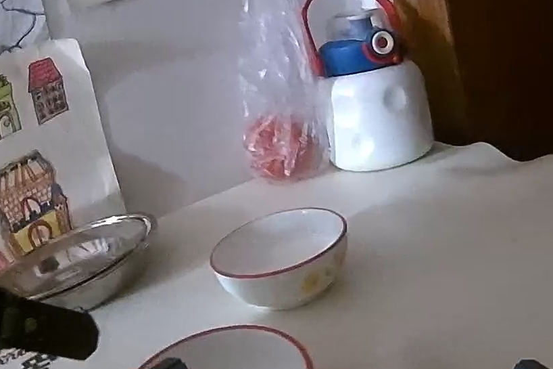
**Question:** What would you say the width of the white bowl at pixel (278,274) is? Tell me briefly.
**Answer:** 7.7 cm

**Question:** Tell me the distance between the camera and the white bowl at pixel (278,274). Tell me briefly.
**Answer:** The white bowl at pixel (278,274) sits about 27.0 cm away.

